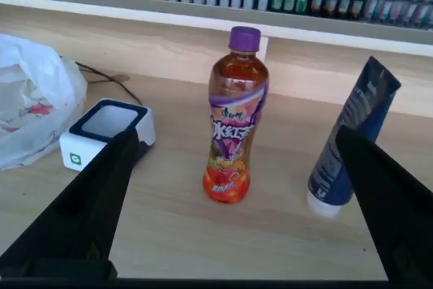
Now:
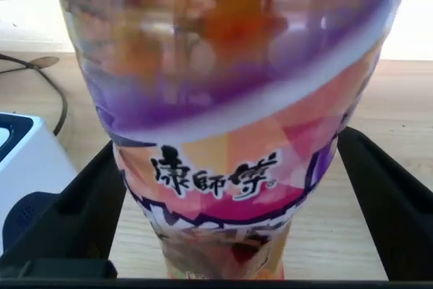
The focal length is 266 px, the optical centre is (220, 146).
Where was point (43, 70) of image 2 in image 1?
[122, 83]
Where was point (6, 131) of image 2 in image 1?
[136, 112]
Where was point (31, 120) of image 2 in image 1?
[146, 108]
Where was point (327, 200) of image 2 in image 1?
[278, 166]
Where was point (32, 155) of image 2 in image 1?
[145, 123]
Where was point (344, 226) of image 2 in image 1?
[283, 176]
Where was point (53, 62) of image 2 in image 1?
[126, 78]
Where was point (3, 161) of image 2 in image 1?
[138, 123]
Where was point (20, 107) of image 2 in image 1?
hidden
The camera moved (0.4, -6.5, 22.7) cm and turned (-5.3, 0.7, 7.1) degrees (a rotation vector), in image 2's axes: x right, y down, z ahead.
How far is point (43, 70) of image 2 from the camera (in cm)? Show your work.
Match in image 1: (122, 83)
Lens distortion: small
Corrected for the turn = (122, 83) rotated by (5.3, -0.7, -7.1) degrees = (107, 69)
Shift in x = 107 - 43 = 64 px
Pixels from centre = 107 - 220 = -113 px
Depth = (focal length * move right - pixels from centre * move ahead) / shift = (266 * 0.4 - (-113) * 22.7) / 64 = (106.4 - (-2565.1)) / 64 = 2671.5 / 64 = 41.7 cm
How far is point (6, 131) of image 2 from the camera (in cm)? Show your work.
Match in image 1: (136, 112)
Lens distortion: small
Corrected for the turn = (136, 112) rotated by (5.3, -0.7, -7.1) degrees = (126, 98)
Shift in x = 126 - 6 = 120 px
Pixels from centre = 126 - 220 = -94 px
Depth = (focal length * move right - pixels from centre * move ahead) / shift = (266 * 0.4 - (-94) * 22.7) / 120 = (106.4 - (-2133.8)) / 120 = 2240.2 / 120 = 18.7 cm
